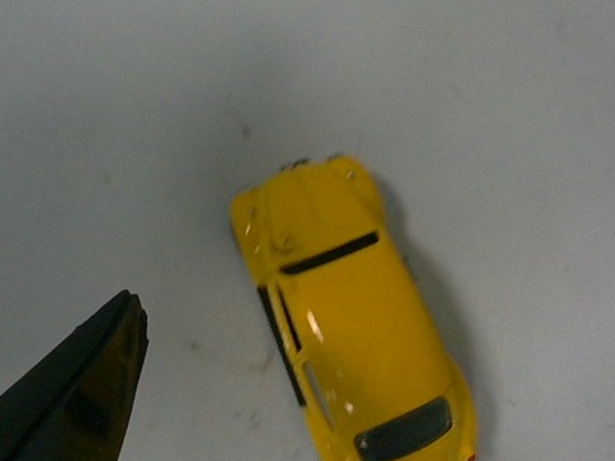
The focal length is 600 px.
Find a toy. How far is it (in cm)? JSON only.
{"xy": [383, 394], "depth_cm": 16.5}
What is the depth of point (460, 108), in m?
0.231
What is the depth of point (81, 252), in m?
0.201
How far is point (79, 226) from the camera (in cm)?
20.4
